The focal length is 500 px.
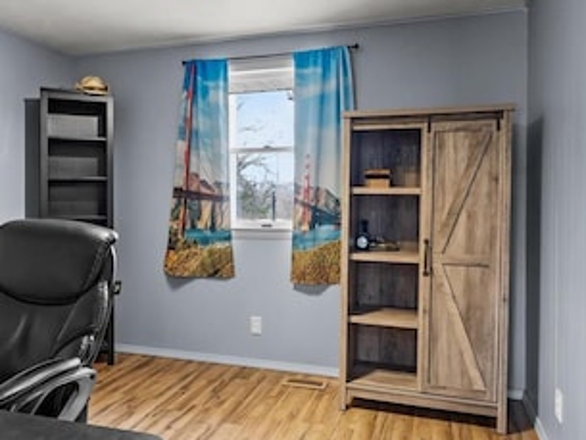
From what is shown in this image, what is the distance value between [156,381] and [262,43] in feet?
8.38

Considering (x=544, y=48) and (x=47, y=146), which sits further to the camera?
(x=47, y=146)

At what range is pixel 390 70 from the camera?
3456 mm

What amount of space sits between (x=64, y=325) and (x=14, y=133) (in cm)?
255

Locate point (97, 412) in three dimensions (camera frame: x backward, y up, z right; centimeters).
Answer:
(-300, -111, -115)

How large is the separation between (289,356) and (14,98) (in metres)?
2.82

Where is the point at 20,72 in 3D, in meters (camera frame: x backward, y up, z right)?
(-3.69, 1.15, -2.10)

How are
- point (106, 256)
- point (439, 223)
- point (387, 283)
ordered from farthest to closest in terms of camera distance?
point (387, 283) > point (439, 223) > point (106, 256)

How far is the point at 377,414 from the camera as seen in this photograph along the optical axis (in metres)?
3.12

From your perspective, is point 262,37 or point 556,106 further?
point 262,37

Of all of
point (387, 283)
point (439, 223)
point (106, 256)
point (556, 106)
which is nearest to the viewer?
point (106, 256)

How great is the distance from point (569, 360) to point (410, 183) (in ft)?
4.82

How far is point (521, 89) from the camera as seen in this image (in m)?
3.25

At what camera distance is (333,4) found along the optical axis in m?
3.10

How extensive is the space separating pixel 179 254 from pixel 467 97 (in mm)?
2402

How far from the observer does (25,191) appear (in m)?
3.86

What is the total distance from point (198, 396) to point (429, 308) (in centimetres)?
155

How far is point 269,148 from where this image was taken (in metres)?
3.77

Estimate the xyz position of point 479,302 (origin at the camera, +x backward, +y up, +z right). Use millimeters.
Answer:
(-2928, -451, 1050)

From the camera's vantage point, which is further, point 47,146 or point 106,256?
point 47,146

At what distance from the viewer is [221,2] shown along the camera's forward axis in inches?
120

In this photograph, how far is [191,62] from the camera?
12.4 ft

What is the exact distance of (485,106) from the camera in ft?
9.08
